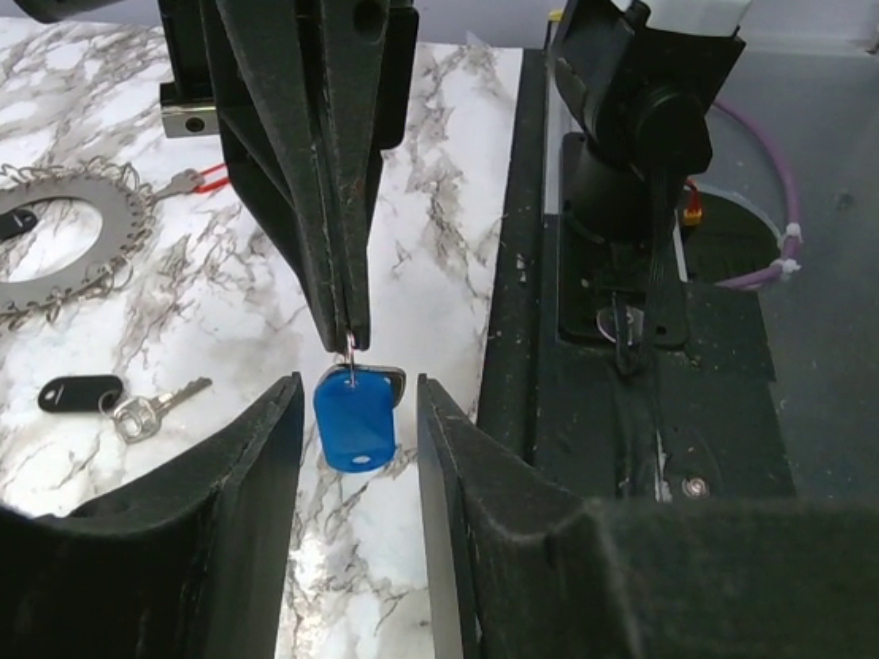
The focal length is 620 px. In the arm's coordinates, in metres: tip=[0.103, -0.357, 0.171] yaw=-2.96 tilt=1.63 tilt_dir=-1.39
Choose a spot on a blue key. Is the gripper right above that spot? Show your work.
Blue key: pixel (354, 405)
Spot straight below the gripper: (384, 612)
Offset right in the picture ≈ -0.003 m
Offset up in the picture ≈ 0.012 m
Picture right, in the arm's axes = (cos(yaw), sin(yaw)) = (cos(-2.96), sin(-2.96)) = (-0.984, -0.181)
Picture up, in the arm's axes = (-sin(yaw), cos(yaw)) = (0.181, -0.984)
Move = offset right × picture right + offset up × picture up = -0.003 × (-0.984, -0.181) + 0.012 × (0.181, -0.984) = (0.005, -0.011) m
New position = tip + move = (0.103, -0.357) + (0.005, -0.011) = (0.108, -0.368) m
Length of the move = √(0.005² + (-0.011)²) = 0.012 m
Lined up (within 0.02 m)? 0.012 < 0.02, so yes
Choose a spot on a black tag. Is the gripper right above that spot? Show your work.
Black tag: pixel (72, 393)
Spot straight below the gripper: (384, 612)
Offset right in the picture ≈ -0.170 m
Offset up in the picture ≈ 0.110 m
Picture right, in the arm's axes = (cos(yaw), sin(yaw)) = (cos(-2.96), sin(-2.96)) = (-0.984, -0.181)
Picture up, in the arm's axes = (-sin(yaw), cos(yaw)) = (0.181, -0.984)
Move = offset right × picture right + offset up × picture up = -0.170 × (-0.984, -0.181) + 0.110 × (0.181, -0.984) = (0.187, -0.077) m
New position = tip + move = (0.103, -0.357) + (0.187, -0.077) = (0.290, -0.434) m
Length of the move = √(0.187² + (-0.077)²) = 0.202 m
Lined up (within 0.02 m)? 0.202 ≥ 0.02, so no
